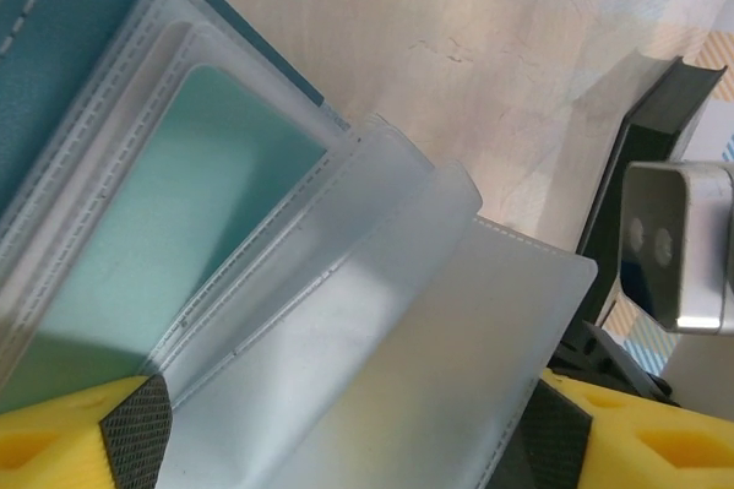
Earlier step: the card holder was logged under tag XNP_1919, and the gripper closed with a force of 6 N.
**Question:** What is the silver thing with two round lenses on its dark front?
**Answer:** A camera device

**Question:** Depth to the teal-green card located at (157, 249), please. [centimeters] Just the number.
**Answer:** 8.3

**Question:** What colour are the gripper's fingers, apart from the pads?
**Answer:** They are yellow.

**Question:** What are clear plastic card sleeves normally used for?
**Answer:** They are used to hold and protect cards.

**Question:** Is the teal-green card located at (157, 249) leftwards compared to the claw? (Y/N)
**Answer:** Y.

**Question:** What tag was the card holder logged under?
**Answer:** The card holder was logged under tag XNP_1919.

